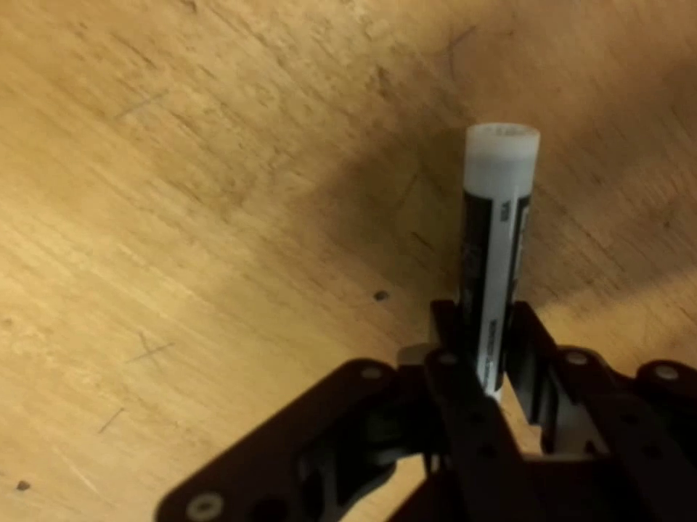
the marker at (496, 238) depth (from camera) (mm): 136
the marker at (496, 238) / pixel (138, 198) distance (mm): 107
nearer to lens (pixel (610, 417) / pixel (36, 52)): pixel (610, 417)
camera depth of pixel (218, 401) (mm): 203
